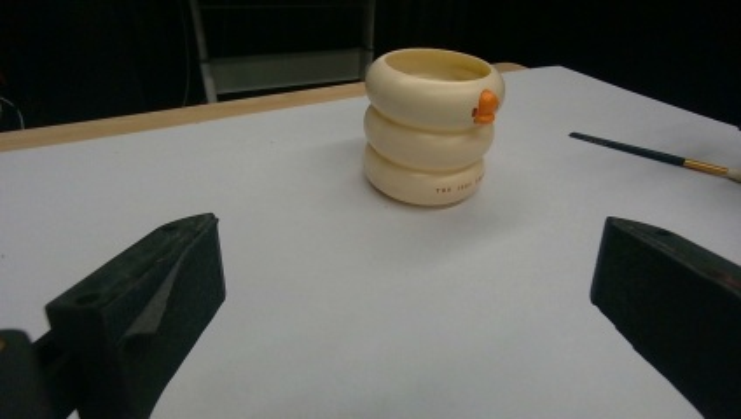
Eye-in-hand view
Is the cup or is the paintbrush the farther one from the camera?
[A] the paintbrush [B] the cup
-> [A]
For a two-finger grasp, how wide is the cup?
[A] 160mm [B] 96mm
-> [B]
